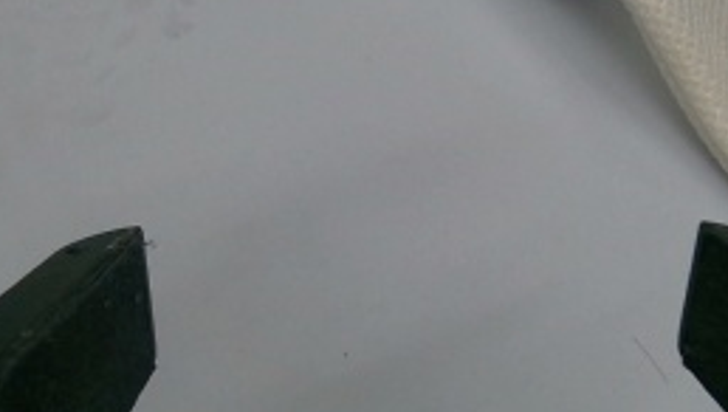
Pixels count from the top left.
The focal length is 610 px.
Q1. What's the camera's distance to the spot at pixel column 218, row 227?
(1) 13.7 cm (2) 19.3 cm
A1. 2

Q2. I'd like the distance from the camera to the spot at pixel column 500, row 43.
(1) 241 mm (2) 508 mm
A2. 1

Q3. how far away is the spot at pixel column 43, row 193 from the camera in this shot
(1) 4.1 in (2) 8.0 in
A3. 2

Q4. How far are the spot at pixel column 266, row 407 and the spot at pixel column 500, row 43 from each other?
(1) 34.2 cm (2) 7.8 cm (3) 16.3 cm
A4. 3

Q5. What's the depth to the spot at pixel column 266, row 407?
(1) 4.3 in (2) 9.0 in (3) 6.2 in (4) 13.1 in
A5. 3

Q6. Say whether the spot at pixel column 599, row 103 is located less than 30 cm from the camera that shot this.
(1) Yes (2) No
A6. 1

